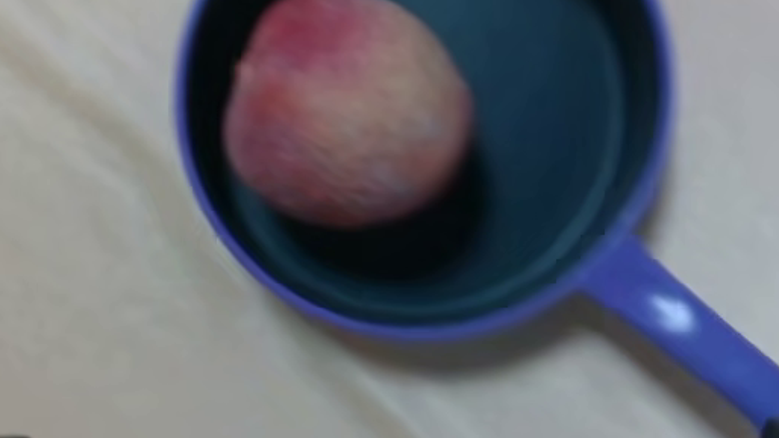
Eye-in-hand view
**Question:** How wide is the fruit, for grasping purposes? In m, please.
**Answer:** 0.068

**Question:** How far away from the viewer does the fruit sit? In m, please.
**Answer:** 0.242

